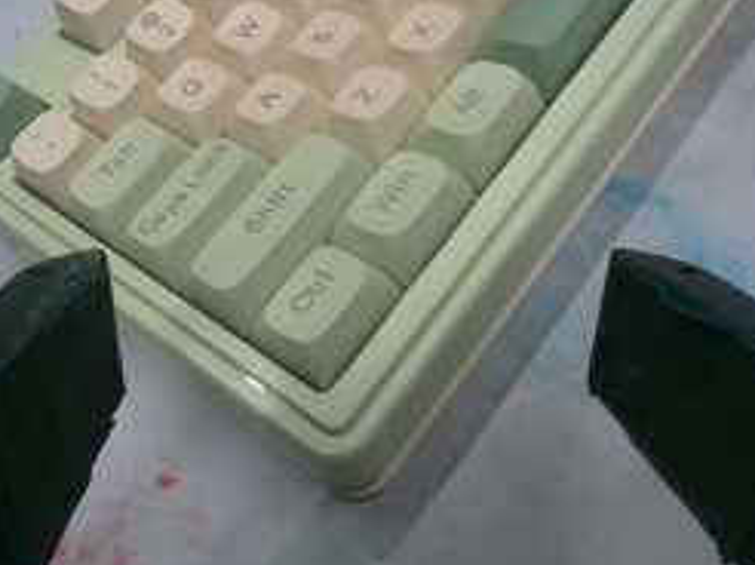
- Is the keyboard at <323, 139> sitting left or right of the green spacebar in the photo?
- left
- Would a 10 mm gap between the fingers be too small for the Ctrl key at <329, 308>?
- yes
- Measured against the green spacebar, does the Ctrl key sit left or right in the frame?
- left
